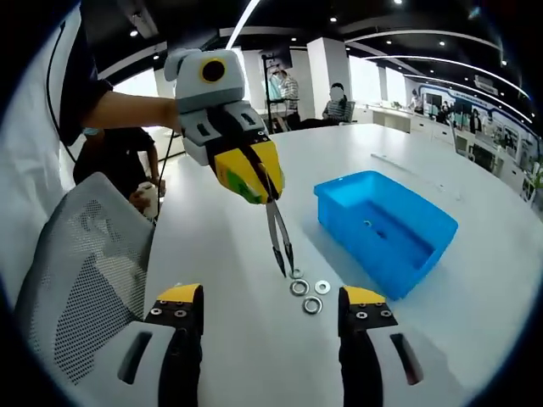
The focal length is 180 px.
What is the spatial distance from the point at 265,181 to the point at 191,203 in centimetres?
26.9

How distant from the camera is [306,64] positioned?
327.5 centimetres

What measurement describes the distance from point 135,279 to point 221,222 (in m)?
0.168

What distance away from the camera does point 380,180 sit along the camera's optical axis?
0.793 feet

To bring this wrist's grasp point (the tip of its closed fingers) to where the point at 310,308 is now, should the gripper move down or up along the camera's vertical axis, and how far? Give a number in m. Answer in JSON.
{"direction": "down", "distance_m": 0.032}

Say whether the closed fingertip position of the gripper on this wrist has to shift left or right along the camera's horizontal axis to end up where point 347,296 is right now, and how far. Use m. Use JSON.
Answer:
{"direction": "right", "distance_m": 0.056}

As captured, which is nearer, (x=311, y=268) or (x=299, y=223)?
(x=311, y=268)

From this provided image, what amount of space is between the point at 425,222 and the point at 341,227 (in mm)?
125

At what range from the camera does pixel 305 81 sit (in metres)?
3.482

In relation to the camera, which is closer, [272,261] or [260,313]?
[260,313]

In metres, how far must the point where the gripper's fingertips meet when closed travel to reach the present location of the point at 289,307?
0.042

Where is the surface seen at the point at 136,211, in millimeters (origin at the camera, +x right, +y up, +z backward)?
(-249, -6, -258)

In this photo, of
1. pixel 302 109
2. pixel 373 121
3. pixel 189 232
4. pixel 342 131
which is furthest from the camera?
pixel 302 109

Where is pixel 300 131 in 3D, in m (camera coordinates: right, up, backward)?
(0.135, 0.378, -0.813)

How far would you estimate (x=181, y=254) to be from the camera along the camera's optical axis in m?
0.222

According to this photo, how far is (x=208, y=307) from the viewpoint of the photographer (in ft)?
0.510

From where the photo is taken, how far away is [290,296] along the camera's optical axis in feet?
0.527

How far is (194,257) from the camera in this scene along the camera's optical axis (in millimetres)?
217

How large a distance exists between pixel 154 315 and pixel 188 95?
18.8 cm

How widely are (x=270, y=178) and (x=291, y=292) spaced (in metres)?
0.114

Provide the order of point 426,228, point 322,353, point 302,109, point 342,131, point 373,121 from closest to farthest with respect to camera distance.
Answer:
1. point 322,353
2. point 426,228
3. point 342,131
4. point 373,121
5. point 302,109

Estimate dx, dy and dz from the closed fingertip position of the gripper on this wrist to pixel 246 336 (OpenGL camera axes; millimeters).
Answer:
(-28, -52, -3)

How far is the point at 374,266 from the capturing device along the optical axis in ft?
0.506

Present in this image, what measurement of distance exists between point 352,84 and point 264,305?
16.648 feet

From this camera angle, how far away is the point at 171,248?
0.769 feet

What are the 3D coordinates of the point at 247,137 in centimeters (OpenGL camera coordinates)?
(-2.2, 6.0, -14.3)

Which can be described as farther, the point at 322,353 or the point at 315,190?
the point at 315,190
